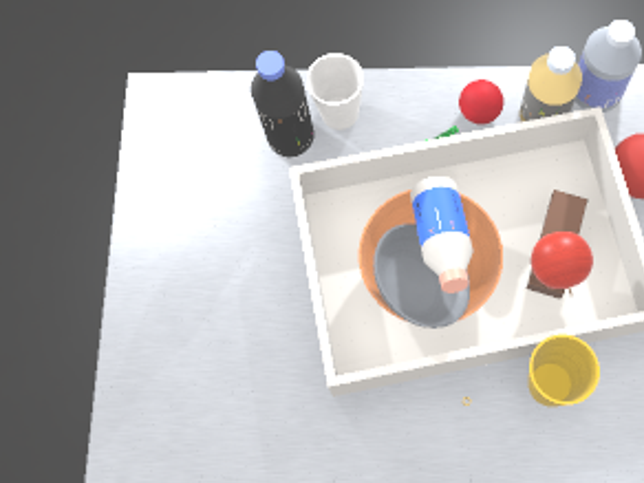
[request] Could you tell me how far apart the bowl at (x=413, y=281) and the surface at (x=409, y=312) really are? Measure in centimeters. Tell me briefly.
[reply] It's about 4 cm.
[request] If you measured straight from the surface at (x=206, y=217) to the cup at (x=563, y=371) with a ruler, what would you get? Measure in centimeters. Tell me briefly.
[reply] About 47 cm apart.
[request] Estimate how far from the lens the surface at (x=642, y=270) is. Measure in centimeters. Tell me briefly.
[reply] Maybe 100 cm.
[request] Is the bowl at (x=413, y=281) nearer than 50 cm to the camera or not?
[reply] no
[request] please estimate depth for the cup at (x=563, y=371)
Measure in centimeters. Tell me briefly.
[reply] The camera is 104 cm from the cup at (x=563, y=371).
